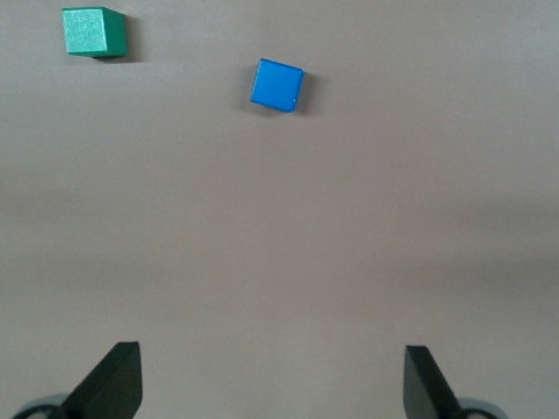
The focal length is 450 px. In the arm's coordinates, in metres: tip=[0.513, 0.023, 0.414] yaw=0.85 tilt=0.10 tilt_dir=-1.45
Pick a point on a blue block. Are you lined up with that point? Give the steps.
Blue block: at (276, 86)
Going straight down, the gripper lands at: (316, 177)
Error right in the image ≈ -0.040 m
Error up in the image ≈ 0.111 m
Image right, in the arm's axes = (cos(yaw), sin(yaw)) = (cos(0.85), sin(0.85)) = (0.660, 0.751)
Image up, in the arm's axes = (-sin(yaw), cos(yaw)) = (-0.751, 0.660)
Move = error right × image right + error up × image up = -0.040 × (0.660, 0.751) + 0.111 × (-0.751, 0.660) = (-0.110, 0.043) m
Goal = tip + move = (0.513, 0.023) + (-0.110, 0.043) = (0.403, 0.066) m
Distance to move = √((-0.110)² + 0.043²) = 0.118 m
Lined up (within 0.02 m)? 0.118 ≥ 0.02, so no
